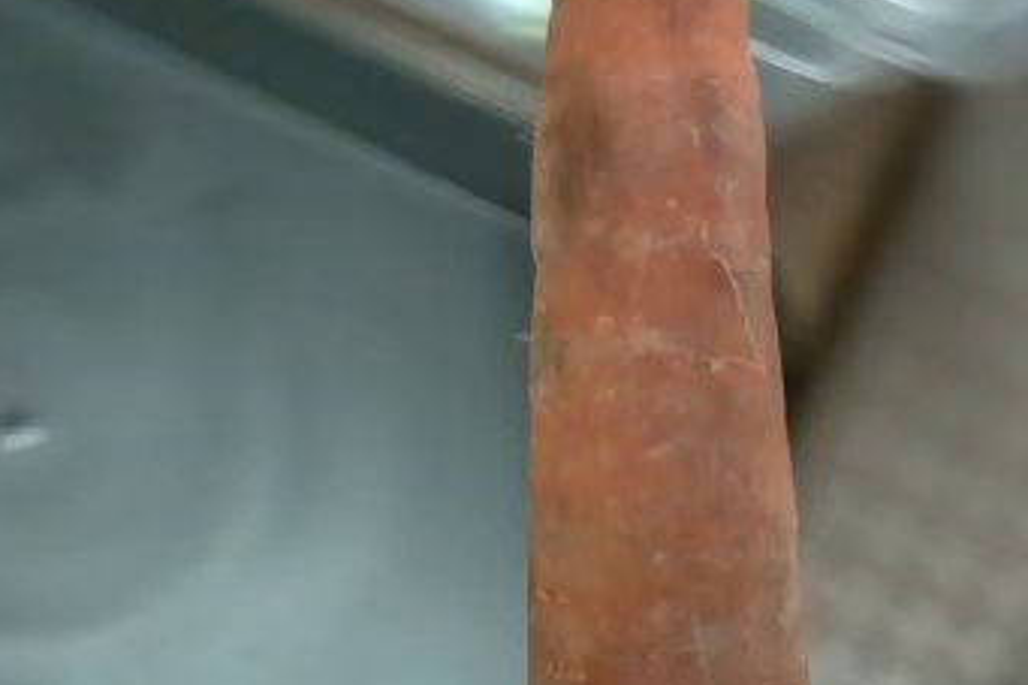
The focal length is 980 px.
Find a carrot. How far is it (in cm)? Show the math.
Position in the image: (664, 611)
Endpoints: (532, 425), (785, 425)
Span in the image = 785 − 532 = 253 px
Actual span ≈ 2.2 cm
Depth = focal length × actual span ÷ span in the image = 980 × 2.2 ÷ 253 = 8.5 cm
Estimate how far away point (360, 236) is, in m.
0.209
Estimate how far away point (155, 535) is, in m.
0.203
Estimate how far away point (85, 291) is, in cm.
20.0
